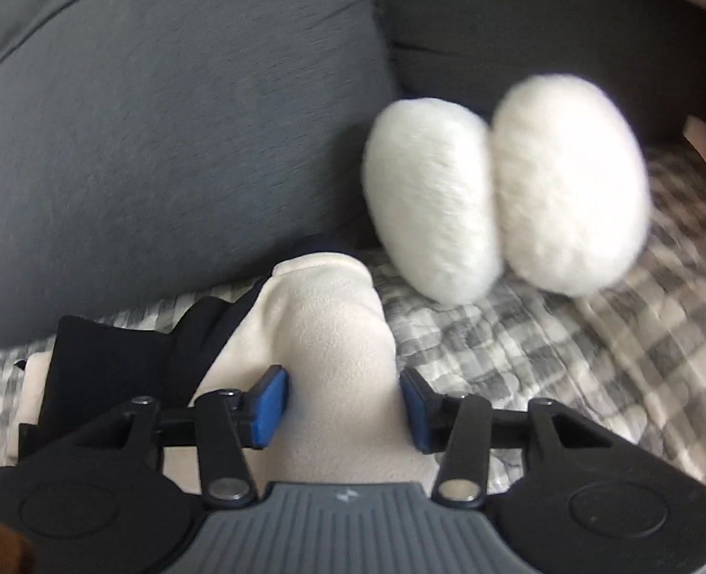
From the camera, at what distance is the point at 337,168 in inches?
9.41

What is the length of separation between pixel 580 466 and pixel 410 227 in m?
0.143

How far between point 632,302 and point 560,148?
0.091m

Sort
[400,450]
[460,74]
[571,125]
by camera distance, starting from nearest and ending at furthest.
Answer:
[400,450], [571,125], [460,74]

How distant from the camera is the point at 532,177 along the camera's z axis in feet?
0.480

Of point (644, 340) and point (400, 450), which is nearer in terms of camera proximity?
point (400, 450)

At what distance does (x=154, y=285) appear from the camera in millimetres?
250

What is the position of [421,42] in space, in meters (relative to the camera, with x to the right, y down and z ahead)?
(0.052, -0.179, 0.247)

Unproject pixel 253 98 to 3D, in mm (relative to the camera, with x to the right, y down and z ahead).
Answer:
(-59, -112, 211)

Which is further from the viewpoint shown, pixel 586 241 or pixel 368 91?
pixel 368 91

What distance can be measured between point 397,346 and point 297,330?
3.38 inches

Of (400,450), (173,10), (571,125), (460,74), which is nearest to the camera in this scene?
(400,450)

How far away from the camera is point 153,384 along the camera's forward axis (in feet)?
0.503

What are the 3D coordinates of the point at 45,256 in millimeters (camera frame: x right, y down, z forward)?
(-230, -22, 228)

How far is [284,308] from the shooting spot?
6.03 inches

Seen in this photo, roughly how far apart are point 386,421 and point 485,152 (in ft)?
0.385

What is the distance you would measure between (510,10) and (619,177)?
0.571ft

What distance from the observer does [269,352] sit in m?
0.147

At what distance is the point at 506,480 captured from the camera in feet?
0.442

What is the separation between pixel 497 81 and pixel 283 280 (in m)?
0.216

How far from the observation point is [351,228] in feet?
0.840

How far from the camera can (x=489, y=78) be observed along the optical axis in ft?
0.809

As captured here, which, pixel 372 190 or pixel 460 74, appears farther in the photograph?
pixel 460 74
